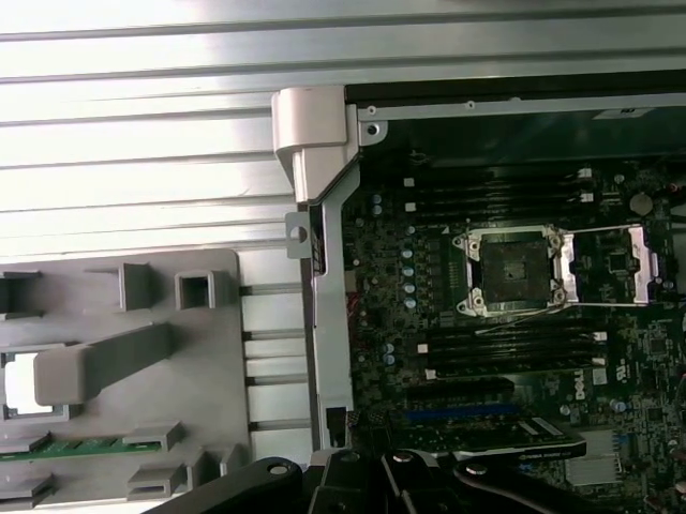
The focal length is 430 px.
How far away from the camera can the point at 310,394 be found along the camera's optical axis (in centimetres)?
36.9

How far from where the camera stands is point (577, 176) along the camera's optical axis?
0.352 meters

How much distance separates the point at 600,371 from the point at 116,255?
1.414 ft

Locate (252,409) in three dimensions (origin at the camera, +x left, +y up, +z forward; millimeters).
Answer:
(77, -130, 371)

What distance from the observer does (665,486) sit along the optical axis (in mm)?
360

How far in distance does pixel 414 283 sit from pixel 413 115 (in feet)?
0.570

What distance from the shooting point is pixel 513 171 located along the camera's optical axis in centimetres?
36.1

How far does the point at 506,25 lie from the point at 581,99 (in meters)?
0.223

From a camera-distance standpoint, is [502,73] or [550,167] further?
[502,73]

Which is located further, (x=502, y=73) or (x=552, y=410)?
(x=502, y=73)

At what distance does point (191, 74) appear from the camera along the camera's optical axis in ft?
1.247

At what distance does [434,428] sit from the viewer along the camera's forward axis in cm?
32.1

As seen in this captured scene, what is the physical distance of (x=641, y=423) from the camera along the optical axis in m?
0.359

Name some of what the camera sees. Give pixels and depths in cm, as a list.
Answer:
- socket (515, 268): 35.8 cm
- fixture (108, 364): 26.2 cm

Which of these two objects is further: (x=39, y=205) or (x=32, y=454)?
(x=39, y=205)

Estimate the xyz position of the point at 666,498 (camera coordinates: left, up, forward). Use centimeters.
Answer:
(-27.7, -20.2, 35.9)

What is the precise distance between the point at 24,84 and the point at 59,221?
128 mm

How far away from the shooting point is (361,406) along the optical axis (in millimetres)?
353
